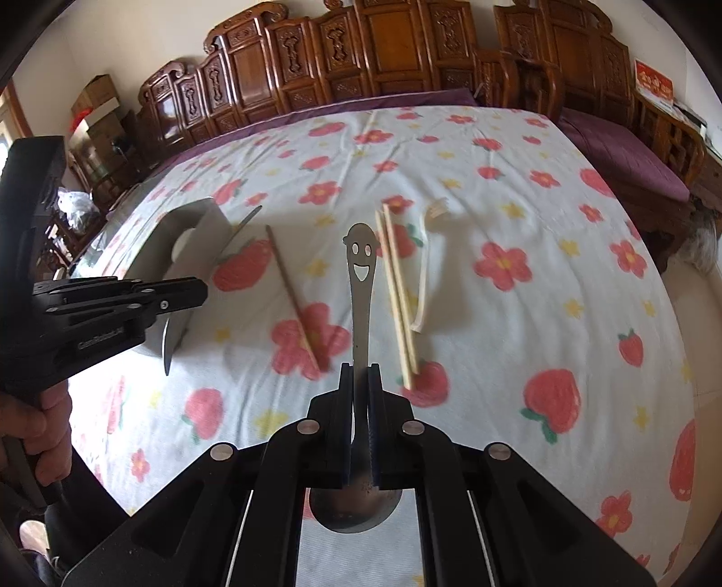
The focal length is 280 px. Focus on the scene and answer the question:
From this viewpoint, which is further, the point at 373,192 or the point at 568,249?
the point at 373,192

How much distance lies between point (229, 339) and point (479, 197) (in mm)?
304

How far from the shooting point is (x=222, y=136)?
44.97 inches

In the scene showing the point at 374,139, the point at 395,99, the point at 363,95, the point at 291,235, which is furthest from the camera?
the point at 363,95

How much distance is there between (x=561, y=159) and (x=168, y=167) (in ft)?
5.670

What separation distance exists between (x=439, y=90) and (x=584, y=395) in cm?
121.8

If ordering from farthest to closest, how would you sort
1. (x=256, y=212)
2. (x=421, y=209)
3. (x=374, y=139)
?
(x=374, y=139) → (x=256, y=212) → (x=421, y=209)

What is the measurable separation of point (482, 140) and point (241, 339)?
1.449 ft

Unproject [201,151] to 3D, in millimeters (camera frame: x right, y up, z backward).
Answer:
(-817, 792, -1103)

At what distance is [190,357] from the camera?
239 millimetres

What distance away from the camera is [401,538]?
0.416ft

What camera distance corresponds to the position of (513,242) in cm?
23.4

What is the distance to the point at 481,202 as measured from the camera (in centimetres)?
27.3

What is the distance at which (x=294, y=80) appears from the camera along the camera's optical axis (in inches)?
37.55

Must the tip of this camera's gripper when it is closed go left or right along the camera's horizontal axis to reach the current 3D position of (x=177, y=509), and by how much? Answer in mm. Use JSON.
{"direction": "left", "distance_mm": 46}

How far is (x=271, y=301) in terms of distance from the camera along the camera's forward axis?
0.254m

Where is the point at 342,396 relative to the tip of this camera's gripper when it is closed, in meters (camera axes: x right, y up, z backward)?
(-0.007, 0.004, 0.034)

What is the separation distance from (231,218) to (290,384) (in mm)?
281

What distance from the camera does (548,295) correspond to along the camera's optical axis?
0.196 metres

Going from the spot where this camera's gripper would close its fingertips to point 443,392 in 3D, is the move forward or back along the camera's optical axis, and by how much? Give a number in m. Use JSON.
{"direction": "forward", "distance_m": 0.047}

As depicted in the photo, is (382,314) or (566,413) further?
(382,314)

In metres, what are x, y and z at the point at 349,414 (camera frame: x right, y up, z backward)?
(-0.003, -0.036, -0.087)

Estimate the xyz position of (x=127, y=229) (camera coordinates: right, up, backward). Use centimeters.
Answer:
(-60.0, 19.6, -51.4)

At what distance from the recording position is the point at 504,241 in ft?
0.779

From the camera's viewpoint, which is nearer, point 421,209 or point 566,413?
point 566,413

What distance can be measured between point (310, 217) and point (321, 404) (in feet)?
0.876

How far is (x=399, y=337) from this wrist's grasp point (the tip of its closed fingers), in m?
0.082
